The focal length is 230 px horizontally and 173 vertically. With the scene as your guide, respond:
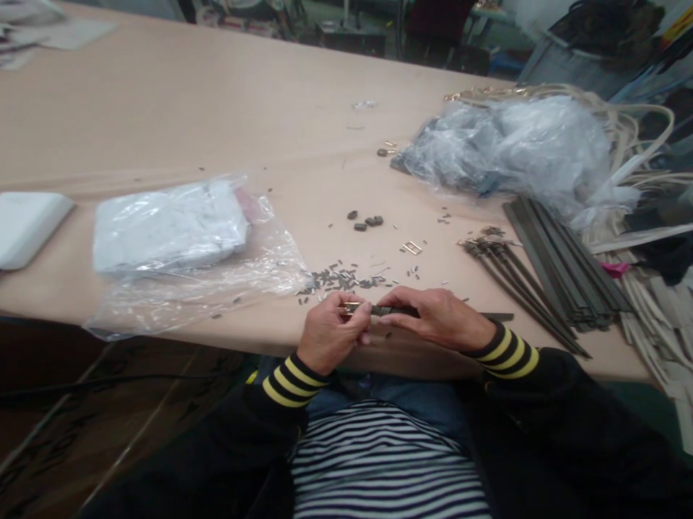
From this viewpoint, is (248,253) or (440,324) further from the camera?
(248,253)

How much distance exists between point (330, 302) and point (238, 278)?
0.15 m

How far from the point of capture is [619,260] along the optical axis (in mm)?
310

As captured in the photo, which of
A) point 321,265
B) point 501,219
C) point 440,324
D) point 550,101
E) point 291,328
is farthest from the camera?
point 550,101

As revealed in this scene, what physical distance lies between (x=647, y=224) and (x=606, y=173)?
0.13 m

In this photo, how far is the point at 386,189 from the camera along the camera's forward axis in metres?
0.44

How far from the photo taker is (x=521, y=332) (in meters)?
0.29

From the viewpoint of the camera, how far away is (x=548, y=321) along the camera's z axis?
0.945ft

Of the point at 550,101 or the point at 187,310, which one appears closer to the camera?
the point at 187,310

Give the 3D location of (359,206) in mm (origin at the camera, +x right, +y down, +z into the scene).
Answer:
(25, -127, 414)

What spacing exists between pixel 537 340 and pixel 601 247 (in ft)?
0.77

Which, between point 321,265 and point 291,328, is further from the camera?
point 321,265

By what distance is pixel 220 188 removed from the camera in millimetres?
360

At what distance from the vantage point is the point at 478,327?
186mm

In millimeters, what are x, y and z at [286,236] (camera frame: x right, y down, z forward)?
(-89, -47, 367)

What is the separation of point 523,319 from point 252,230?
43.9cm

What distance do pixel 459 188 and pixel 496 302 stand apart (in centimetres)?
29.7

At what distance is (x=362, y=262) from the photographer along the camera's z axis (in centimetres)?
34.5

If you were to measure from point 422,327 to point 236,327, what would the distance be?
0.22m

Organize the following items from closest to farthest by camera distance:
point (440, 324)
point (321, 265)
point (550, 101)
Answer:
point (440, 324), point (321, 265), point (550, 101)

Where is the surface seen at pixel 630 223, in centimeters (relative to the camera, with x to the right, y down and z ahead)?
(45.7, -7.9, 31.8)

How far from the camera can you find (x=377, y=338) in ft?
0.91

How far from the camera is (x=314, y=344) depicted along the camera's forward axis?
0.22 meters
